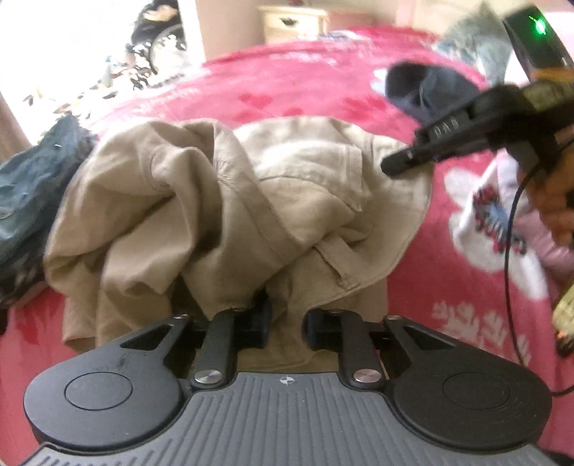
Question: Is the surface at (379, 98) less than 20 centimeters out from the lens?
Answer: nope

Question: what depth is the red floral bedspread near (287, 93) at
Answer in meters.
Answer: 0.53 meters from the camera.

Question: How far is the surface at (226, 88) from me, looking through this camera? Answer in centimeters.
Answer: Maybe 56 centimeters.

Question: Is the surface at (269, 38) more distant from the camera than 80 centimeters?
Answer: yep

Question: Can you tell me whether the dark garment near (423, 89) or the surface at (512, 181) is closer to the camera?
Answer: Closer: the surface at (512, 181)

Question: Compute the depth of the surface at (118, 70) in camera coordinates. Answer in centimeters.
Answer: It's 145 centimeters away.

